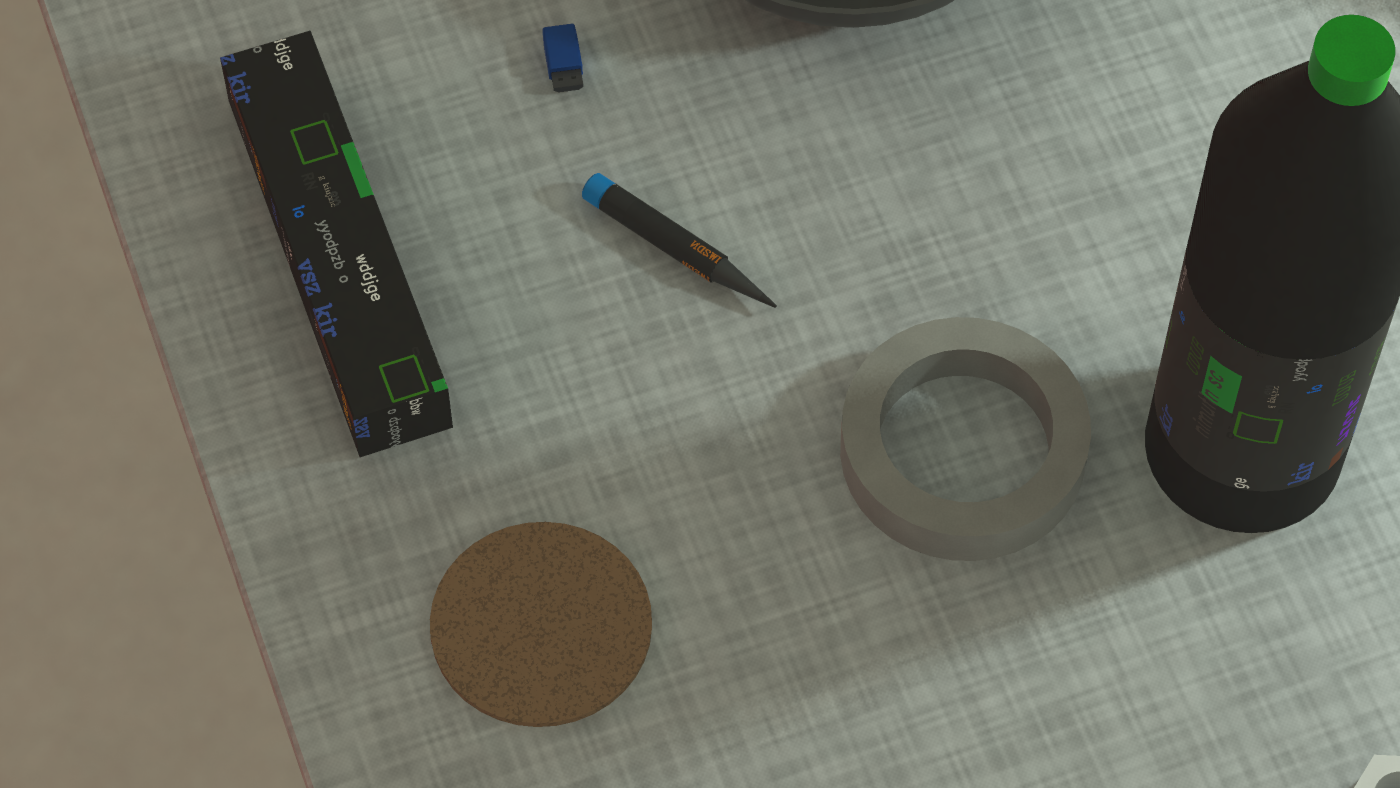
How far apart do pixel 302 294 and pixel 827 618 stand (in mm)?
280

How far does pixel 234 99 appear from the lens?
65.72 inches

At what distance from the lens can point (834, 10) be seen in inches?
65.22

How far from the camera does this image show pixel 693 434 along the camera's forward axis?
1623 millimetres

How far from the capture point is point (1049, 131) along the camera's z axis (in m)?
1.701

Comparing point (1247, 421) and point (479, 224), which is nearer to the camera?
point (1247, 421)

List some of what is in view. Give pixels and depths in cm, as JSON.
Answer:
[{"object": "coaster", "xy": [540, 624], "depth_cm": 157.4}]

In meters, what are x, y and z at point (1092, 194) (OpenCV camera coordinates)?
(0.181, -0.092, 1.684)

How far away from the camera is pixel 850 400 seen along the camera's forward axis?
5.264 feet

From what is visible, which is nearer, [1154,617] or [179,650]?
[1154,617]

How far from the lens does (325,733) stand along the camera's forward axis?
1.554 metres

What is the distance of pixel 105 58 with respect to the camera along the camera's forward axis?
1.720 meters

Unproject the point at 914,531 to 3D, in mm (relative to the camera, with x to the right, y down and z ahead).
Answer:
(93, 59, 1580)

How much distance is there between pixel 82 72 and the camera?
1716 mm

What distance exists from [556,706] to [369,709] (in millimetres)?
80

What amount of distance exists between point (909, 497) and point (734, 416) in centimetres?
9.5

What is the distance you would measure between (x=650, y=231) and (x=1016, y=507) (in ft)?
0.711

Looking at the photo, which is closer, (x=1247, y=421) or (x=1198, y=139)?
(x=1247, y=421)
